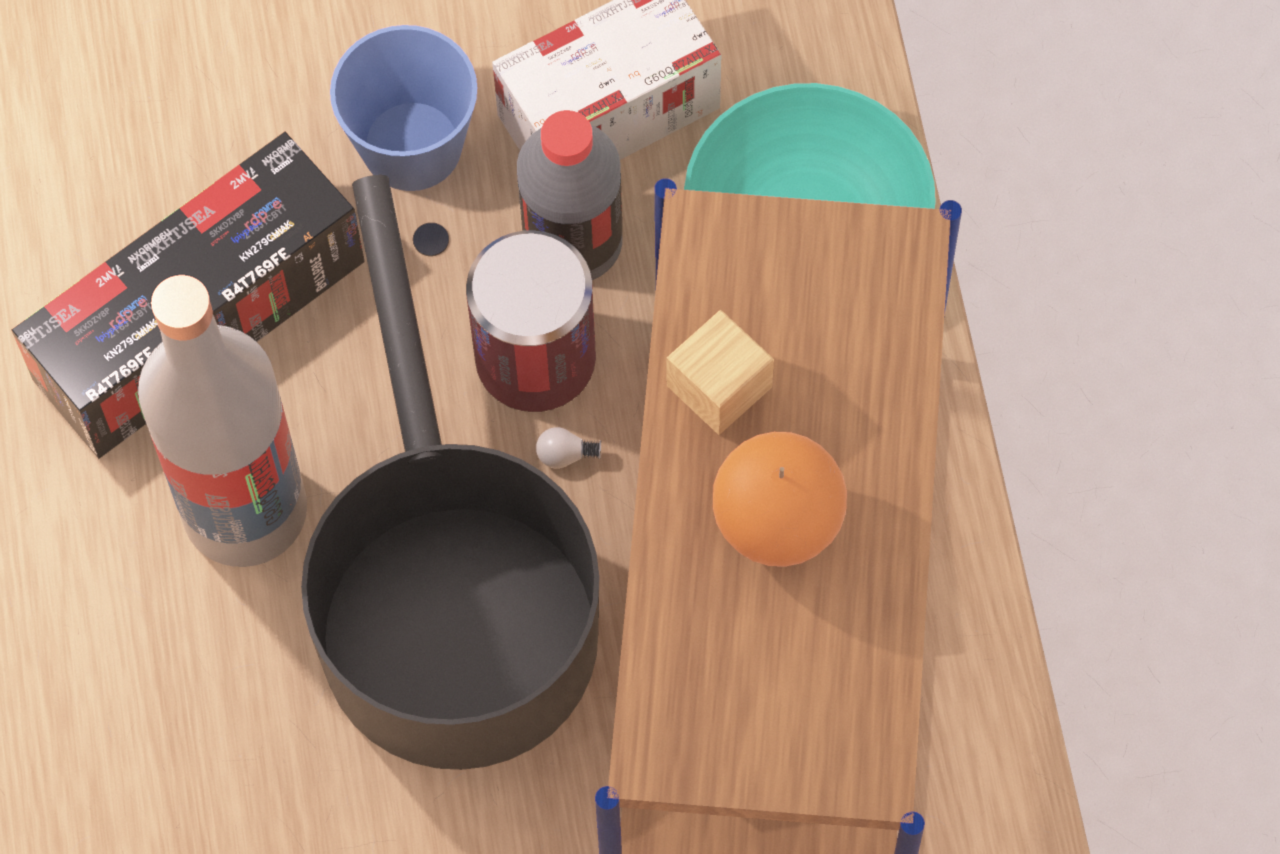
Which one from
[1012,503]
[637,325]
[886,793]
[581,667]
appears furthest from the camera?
[1012,503]

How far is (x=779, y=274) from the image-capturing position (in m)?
1.978

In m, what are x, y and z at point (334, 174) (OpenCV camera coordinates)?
(-0.192, -0.158, 2.246)

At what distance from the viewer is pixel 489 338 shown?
2.096 metres

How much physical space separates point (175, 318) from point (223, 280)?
25.6cm

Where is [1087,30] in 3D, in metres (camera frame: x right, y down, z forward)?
(0.376, -0.334, 3.014)

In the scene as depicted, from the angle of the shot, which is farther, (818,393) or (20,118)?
(20,118)

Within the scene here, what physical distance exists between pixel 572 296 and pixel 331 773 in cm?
31.3

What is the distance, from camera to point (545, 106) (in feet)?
7.157

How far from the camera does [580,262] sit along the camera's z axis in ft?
6.891

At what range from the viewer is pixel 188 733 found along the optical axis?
2107 mm

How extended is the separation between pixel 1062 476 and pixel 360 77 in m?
0.861

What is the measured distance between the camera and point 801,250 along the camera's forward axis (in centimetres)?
198.3

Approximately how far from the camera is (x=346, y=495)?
206.4 centimetres

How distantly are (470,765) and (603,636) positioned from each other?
0.369ft

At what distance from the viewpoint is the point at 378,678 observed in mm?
2115

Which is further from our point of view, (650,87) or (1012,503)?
(1012,503)
